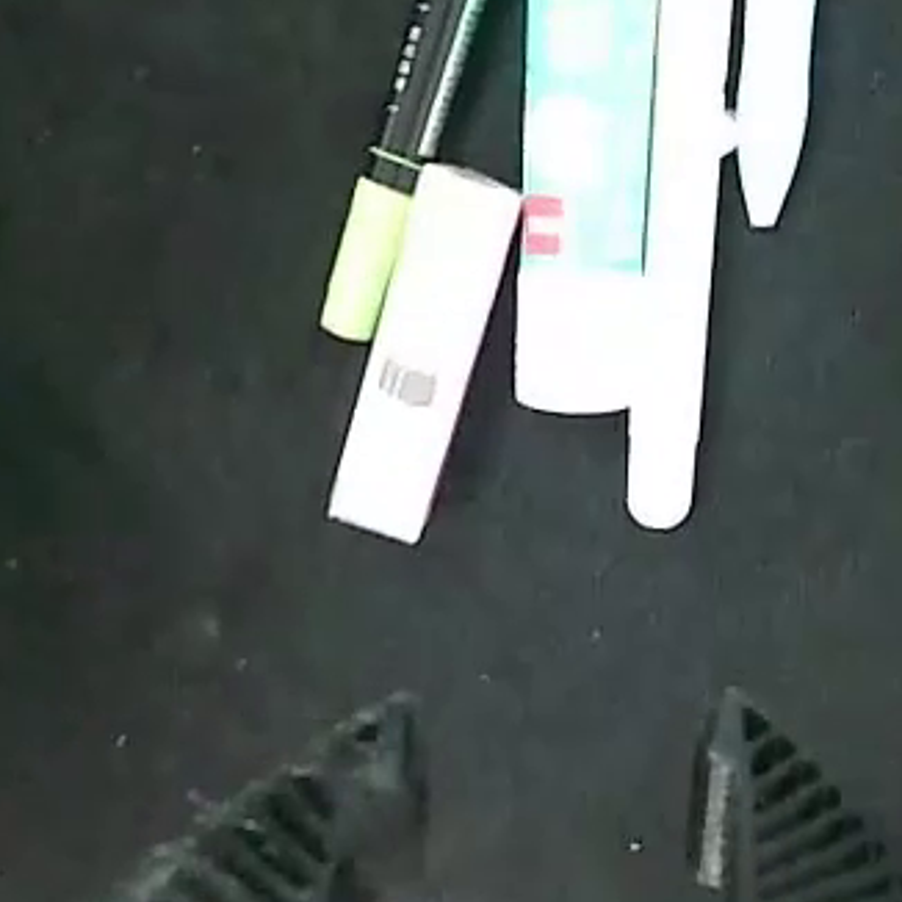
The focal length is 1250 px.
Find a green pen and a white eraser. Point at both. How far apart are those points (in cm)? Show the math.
Green pen: at (408, 156), depth: about 20.7 cm
White eraser: at (419, 363), depth: about 21.0 cm
Difference in the image plane: about 3.4 cm
Depth difference = 21.0 - 20.7 = 0.3 cm
Distance = sqrt(difference in the image plane^2 + depth difference^2) = sqrt(3.4^2 + 0.3^2) = 3.4 cm
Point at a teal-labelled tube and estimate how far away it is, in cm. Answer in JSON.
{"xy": [590, 145], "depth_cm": 20.2}
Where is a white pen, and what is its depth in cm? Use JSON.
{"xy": [715, 197], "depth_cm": 21.1}
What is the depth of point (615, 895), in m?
0.258
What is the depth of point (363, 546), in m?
0.234
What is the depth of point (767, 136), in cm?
20.6
